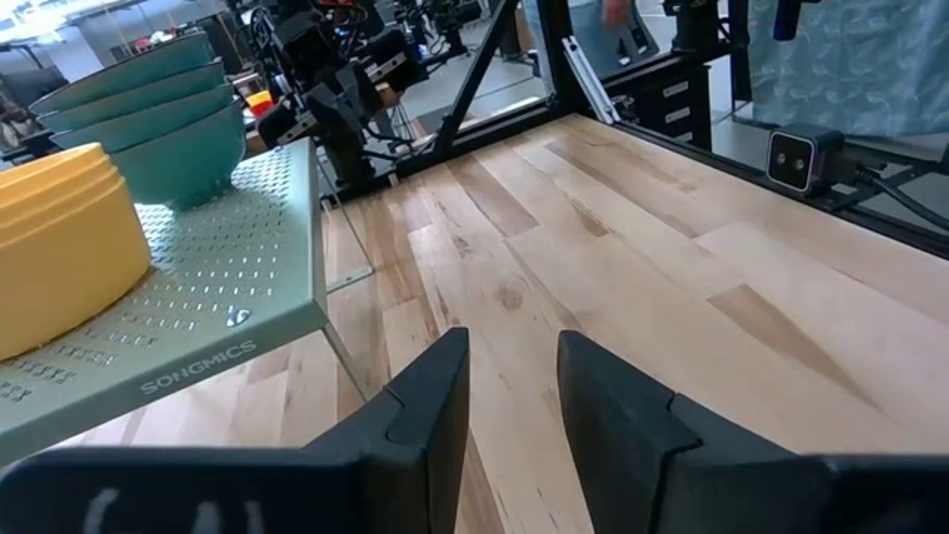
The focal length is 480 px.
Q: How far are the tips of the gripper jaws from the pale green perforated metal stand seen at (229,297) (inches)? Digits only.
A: 5.6
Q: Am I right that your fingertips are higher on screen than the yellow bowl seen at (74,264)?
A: no
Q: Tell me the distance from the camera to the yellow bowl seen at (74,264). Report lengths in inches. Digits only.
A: 8.4
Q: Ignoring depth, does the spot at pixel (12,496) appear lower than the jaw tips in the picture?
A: yes
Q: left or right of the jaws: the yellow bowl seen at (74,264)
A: left
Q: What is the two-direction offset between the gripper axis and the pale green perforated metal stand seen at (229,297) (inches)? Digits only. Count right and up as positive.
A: -4.5, -0.9
